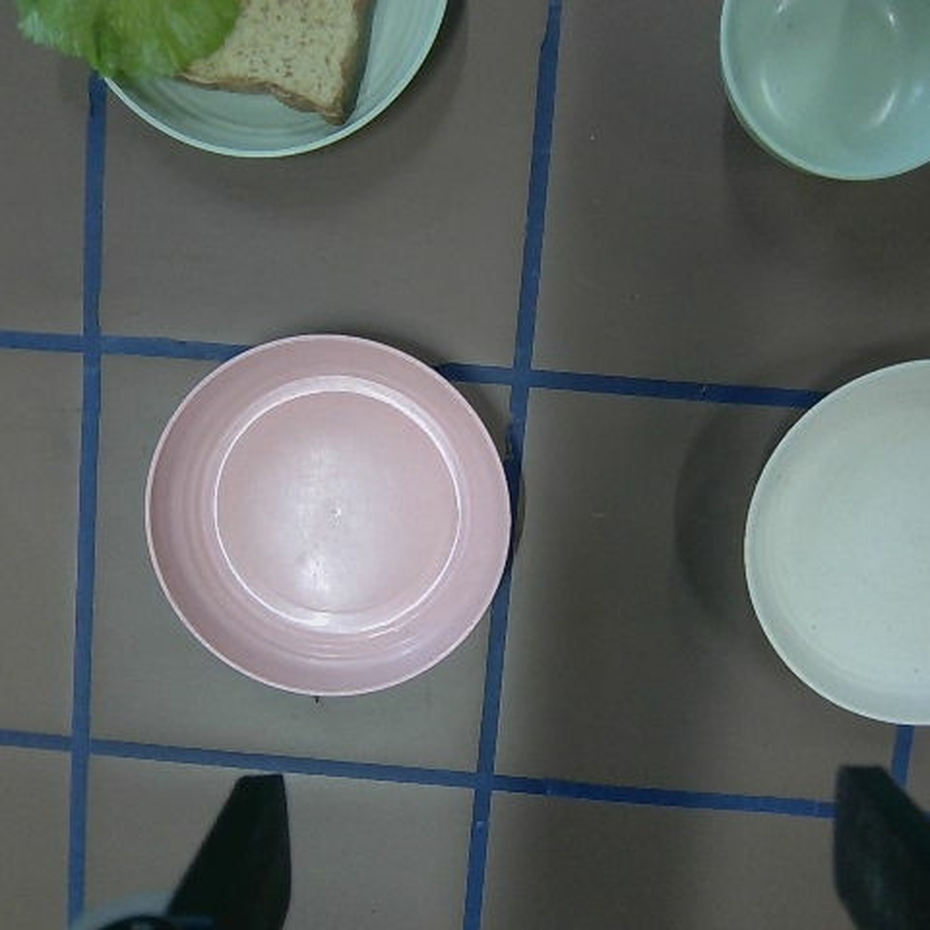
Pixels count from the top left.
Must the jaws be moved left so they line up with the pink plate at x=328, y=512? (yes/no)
Yes
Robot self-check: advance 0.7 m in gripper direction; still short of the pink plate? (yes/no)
No
